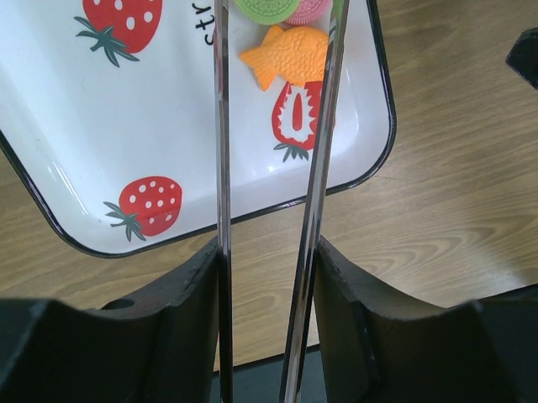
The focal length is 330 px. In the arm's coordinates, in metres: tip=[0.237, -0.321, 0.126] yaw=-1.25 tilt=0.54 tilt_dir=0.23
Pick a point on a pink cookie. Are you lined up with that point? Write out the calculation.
Pink cookie: pixel (299, 17)
Going straight down, the gripper lands at: (262, 178)
Error right in the image ≈ 0.026 m
Error up in the image ≈ 0.108 m
Image right, in the arm's axes = (cos(yaw), sin(yaw)) = (cos(-1.25), sin(-1.25)) = (0.315, -0.949)
Image up, in the arm's axes = (-sin(yaw), cos(yaw)) = (0.949, 0.315)
Move = error right × image right + error up × image up = 0.026 × (0.315, -0.949) + 0.108 × (0.949, 0.315) = (0.111, 0.009) m
Target = tip + move = (0.237, -0.321) + (0.111, 0.009) = (0.348, -0.312) m
Length of the move = √(0.111² + 0.009²) = 0.111 m
Lined up (within 0.02 m)? 0.111 ≥ 0.02, so no
